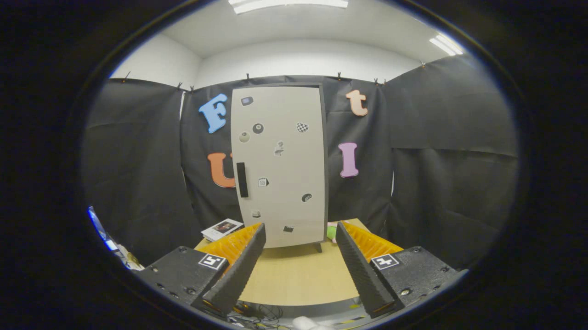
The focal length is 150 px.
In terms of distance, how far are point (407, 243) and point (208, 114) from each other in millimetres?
2109

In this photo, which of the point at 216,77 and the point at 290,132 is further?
the point at 216,77

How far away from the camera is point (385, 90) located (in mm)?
1074

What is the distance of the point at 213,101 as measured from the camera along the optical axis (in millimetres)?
1009

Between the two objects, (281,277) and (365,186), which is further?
(365,186)

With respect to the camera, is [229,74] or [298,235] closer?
[298,235]

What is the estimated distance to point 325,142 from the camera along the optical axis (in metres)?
0.594

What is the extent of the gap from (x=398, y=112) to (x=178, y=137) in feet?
6.216

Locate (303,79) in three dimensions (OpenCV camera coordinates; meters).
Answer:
(0.043, -0.902, 1.059)

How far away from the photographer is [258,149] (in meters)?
0.570

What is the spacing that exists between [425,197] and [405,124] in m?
0.667

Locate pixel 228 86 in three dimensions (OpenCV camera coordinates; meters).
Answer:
(-0.606, -0.844, 1.005)

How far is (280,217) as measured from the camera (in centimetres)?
62.4

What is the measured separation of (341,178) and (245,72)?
1405 mm

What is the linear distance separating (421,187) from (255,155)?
1126 millimetres

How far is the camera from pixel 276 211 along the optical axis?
0.617m

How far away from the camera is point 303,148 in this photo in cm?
58.9

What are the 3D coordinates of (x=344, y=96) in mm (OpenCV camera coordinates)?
(391, -732, 1108)

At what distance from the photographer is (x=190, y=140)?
100.7 centimetres

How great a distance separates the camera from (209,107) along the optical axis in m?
1.014

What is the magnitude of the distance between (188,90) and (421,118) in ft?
6.651
